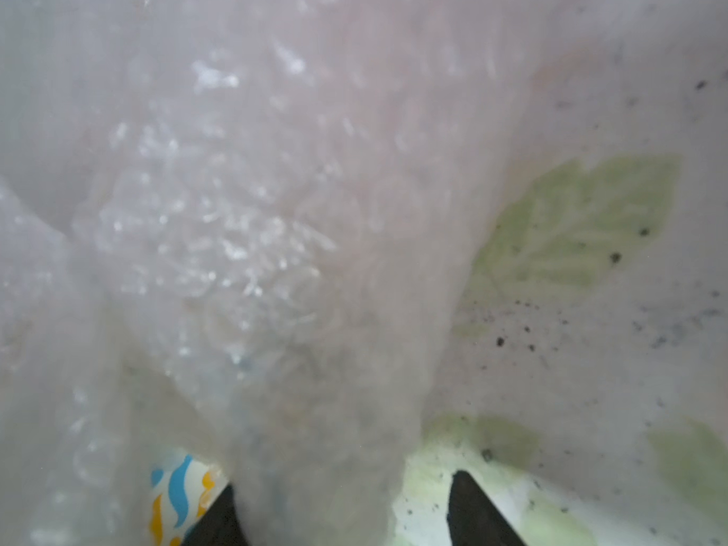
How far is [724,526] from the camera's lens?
3.32 inches

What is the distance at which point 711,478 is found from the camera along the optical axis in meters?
0.084

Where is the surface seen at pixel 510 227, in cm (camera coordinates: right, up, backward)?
(3.7, 1.1, -9.3)

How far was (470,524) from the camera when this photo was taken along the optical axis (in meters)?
0.077

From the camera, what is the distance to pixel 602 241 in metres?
0.086

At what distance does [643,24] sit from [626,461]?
9.3cm

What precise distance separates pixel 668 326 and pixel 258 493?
107mm

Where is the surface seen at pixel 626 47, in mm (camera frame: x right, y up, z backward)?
(56, 45, -79)

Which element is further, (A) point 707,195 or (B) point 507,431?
(B) point 507,431

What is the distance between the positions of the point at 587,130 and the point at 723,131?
0.024 m

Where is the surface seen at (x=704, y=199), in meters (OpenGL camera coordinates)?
(0.072, 0.014, -0.078)

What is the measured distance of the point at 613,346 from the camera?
3.46 inches

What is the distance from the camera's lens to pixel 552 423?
95mm

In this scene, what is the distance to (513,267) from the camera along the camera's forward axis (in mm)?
94

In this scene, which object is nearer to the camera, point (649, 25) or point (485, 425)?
point (649, 25)

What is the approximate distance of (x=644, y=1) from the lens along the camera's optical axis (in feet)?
0.254

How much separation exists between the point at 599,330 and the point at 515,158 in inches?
1.74

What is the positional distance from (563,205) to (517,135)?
0.064 ft

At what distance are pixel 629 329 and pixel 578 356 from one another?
12 millimetres

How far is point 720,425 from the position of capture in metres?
0.082
